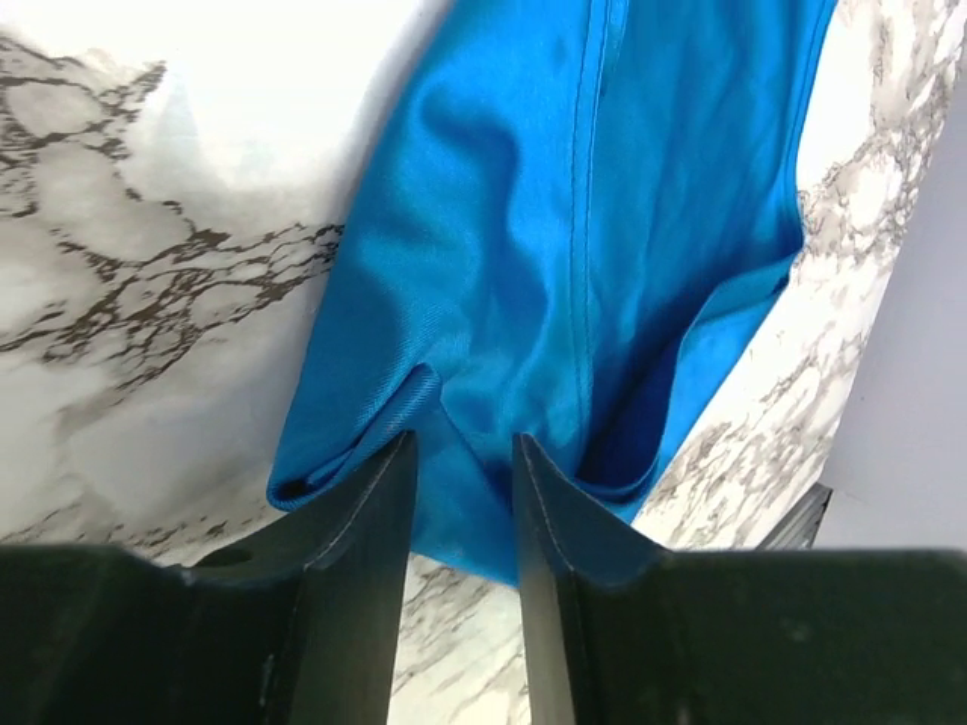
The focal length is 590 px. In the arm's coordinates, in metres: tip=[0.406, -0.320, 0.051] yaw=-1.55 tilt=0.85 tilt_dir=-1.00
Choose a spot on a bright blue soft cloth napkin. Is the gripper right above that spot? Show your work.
Bright blue soft cloth napkin: at (571, 240)
Going straight down, the gripper lands at: (412, 414)
Offset right in the picture ≈ 0.065 m
Offset up in the picture ≈ 0.036 m
Picture right, in the arm's axes = (cos(yaw), sin(yaw)) = (cos(-1.55), sin(-1.55)) = (0.021, -1.000)
Picture up, in the arm's axes = (-sin(yaw), cos(yaw)) = (1.000, 0.021)
Move = offset right × picture right + offset up × picture up = 0.065 × (0.021, -1.000) + 0.036 × (1.000, 0.021) = (0.037, -0.064) m
New position = tip + move = (0.406, -0.320) + (0.037, -0.064) = (0.443, -0.384) m
Distance to move = √(0.037² + (-0.064)²) = 0.074 m
Lined up (within 0.02 m)? 0.074 ≥ 0.02, so no
